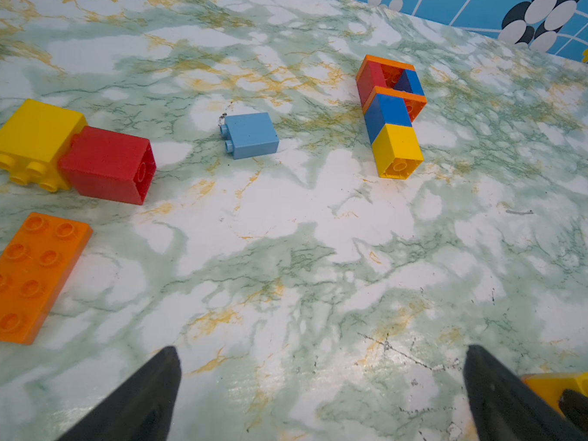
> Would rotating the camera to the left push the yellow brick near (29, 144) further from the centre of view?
no
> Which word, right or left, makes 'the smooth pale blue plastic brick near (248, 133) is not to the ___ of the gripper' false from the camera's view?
left
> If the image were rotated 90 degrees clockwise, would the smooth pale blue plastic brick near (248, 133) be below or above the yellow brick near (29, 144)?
below
